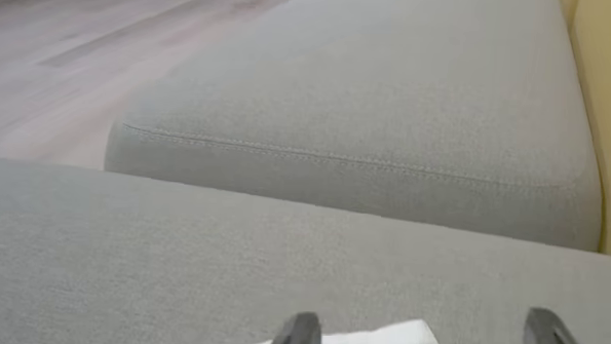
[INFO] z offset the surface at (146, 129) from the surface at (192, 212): 9.2 inches
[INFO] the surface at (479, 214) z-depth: 19.3 inches
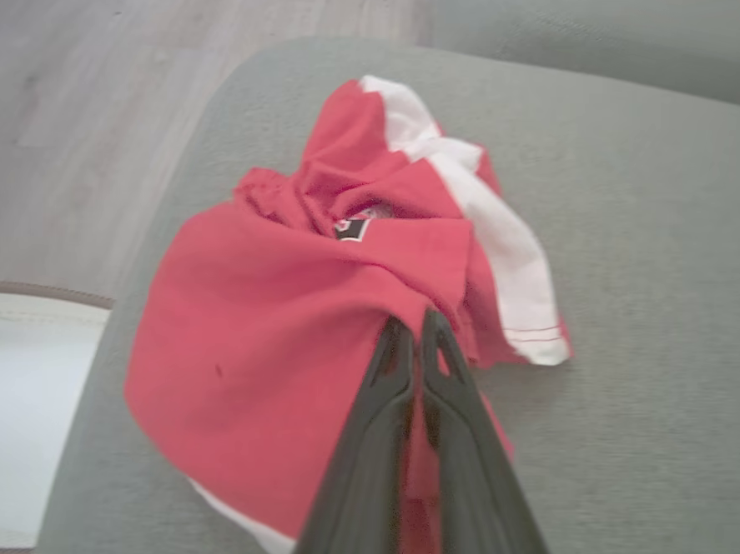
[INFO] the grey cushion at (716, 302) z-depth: 8.3 inches
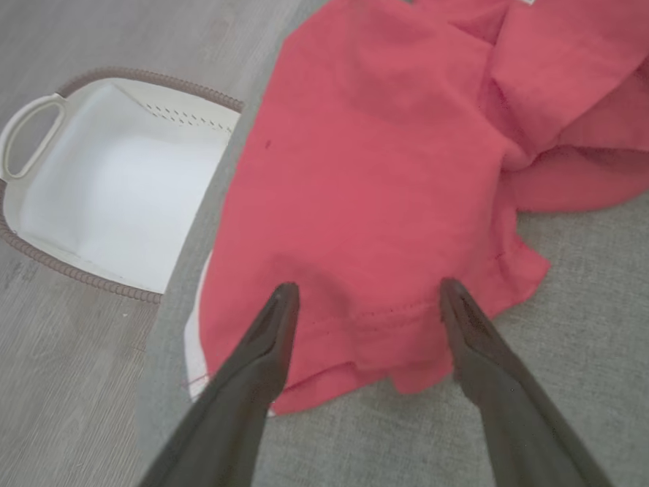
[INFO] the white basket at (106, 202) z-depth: 18.5 inches
